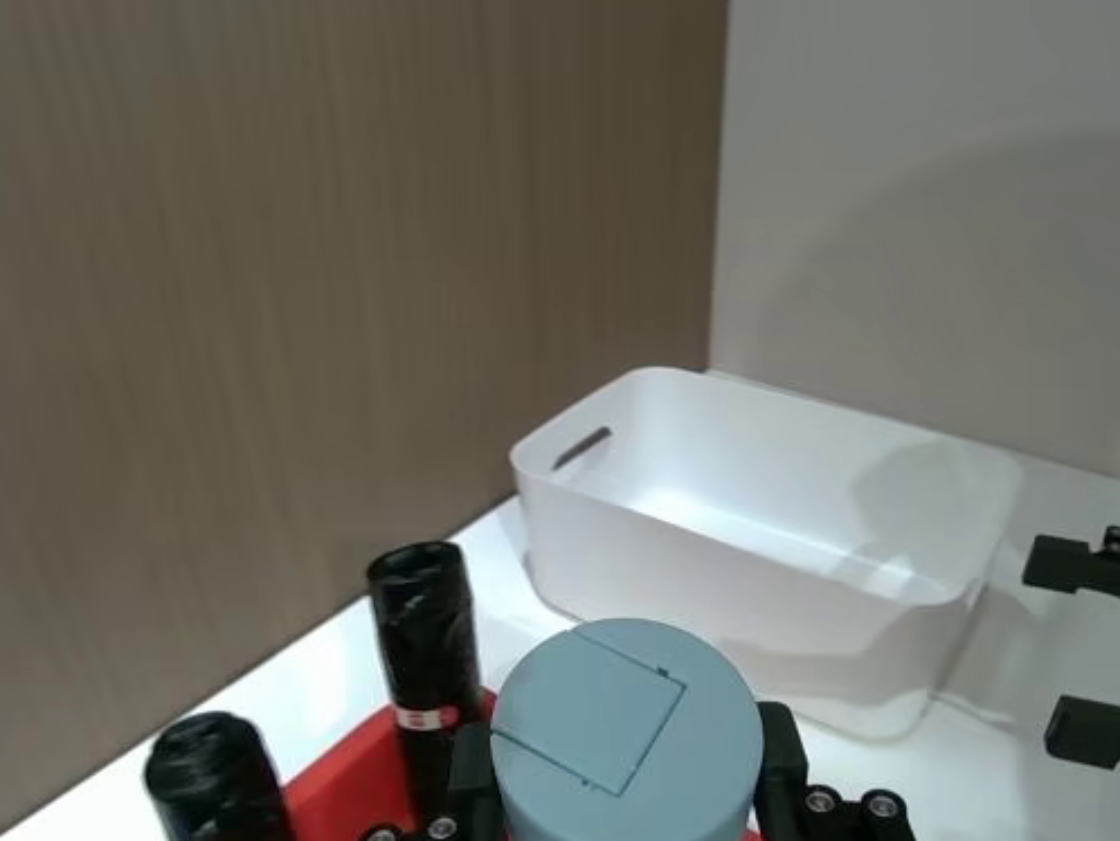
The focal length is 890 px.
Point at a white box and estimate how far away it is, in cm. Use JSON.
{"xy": [813, 536], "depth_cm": 69.4}
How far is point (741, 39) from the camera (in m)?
0.83
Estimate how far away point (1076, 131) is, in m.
0.69
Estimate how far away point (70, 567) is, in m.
0.47
